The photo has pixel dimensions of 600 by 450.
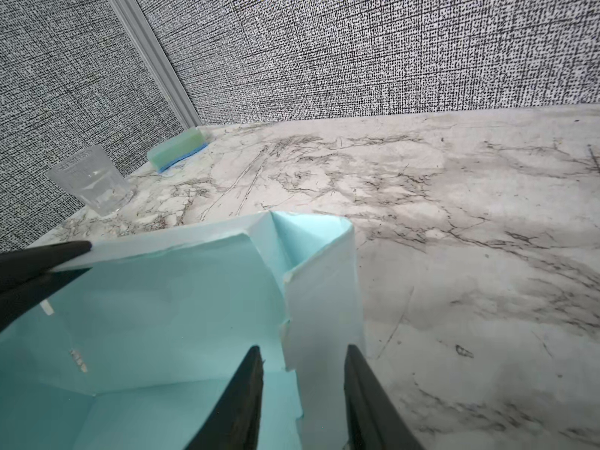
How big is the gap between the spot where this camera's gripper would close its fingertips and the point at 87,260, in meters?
0.095

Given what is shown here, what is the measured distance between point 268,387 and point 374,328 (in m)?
0.074

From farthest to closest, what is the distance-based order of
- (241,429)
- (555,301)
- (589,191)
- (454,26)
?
(454,26), (589,191), (555,301), (241,429)

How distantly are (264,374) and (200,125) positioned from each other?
2.294 feet

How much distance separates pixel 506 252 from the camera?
17.0 centimetres

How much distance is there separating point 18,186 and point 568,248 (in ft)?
2.581

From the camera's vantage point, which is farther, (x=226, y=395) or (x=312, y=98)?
(x=312, y=98)

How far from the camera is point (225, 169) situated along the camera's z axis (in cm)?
41.7

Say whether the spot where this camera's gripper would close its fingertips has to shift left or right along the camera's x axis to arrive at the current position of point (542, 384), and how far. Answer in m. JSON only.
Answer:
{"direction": "right", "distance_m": 0.117}

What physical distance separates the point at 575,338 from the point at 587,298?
2.6 centimetres

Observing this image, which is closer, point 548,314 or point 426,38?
point 548,314

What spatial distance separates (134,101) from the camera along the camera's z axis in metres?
0.611

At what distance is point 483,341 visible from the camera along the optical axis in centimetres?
14.2

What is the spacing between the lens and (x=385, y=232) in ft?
0.711

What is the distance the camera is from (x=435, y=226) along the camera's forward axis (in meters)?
0.204

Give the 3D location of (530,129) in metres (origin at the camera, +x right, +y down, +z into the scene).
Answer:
(0.229, -0.089, 0.243)

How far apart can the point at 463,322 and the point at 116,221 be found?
476mm

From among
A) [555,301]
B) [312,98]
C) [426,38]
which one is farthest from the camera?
[312,98]

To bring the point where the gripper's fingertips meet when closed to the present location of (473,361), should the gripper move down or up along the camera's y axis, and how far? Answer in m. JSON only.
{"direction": "down", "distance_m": 0.022}

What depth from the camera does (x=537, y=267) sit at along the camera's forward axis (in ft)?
0.517

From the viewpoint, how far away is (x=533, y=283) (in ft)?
0.500

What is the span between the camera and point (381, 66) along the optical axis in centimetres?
36.9

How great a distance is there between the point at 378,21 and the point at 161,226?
1.311 feet

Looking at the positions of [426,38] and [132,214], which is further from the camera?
[132,214]

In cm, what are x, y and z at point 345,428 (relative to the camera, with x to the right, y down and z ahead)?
(2.0, 8.5, 11.5)

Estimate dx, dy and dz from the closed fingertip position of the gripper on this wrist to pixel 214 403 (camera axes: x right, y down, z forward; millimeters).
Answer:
(-50, 50, 56)

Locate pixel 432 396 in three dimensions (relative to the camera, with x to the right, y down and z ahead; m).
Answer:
(0.069, 0.083, 0.134)
